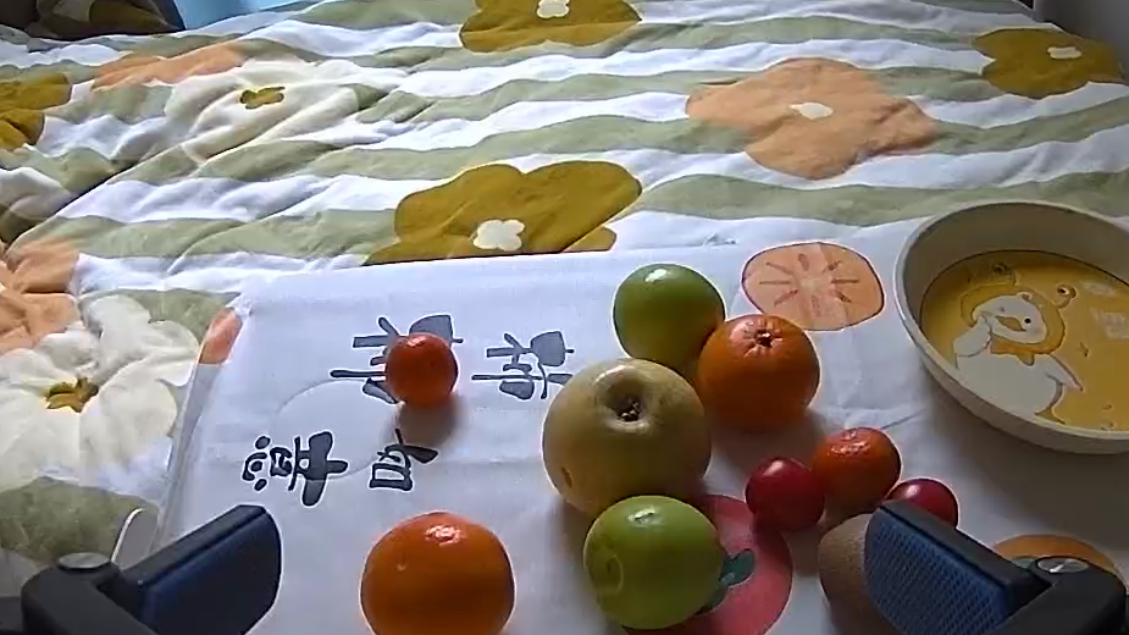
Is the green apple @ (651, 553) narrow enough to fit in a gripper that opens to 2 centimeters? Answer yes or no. no
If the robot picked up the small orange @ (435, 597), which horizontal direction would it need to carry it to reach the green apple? right
